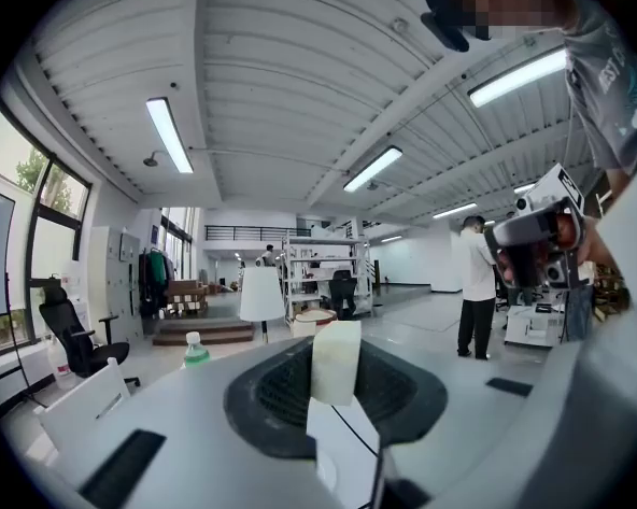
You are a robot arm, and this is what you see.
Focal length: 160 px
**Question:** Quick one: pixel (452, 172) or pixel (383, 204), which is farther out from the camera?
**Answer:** Pixel (383, 204).

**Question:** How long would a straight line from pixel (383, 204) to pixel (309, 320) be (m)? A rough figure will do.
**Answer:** Approx. 4.3 m.

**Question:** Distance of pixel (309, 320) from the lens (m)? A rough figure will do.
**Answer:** Approx. 0.4 m.

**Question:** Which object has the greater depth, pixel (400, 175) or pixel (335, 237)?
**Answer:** Pixel (335, 237).

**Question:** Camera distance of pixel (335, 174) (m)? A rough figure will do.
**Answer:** Approx. 2.6 m.

